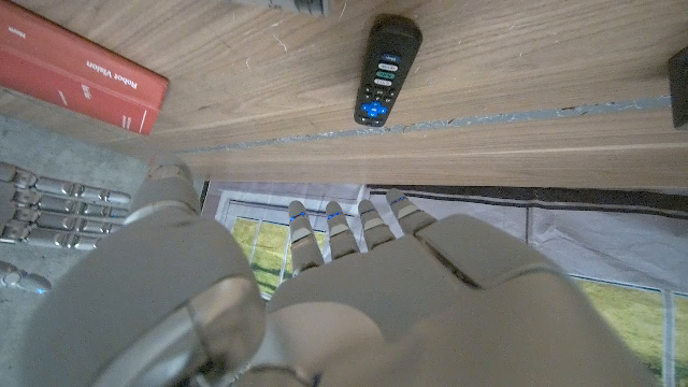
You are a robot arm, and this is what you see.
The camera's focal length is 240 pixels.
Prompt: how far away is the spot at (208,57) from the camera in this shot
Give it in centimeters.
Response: 26.3

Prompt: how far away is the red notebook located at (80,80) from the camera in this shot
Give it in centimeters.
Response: 28.7

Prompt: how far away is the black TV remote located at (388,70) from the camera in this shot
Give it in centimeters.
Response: 20.8

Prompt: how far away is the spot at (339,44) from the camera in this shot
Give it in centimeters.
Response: 21.8

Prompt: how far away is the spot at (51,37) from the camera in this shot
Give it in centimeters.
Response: 24.7

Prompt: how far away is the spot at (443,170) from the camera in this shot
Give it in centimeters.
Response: 45.8

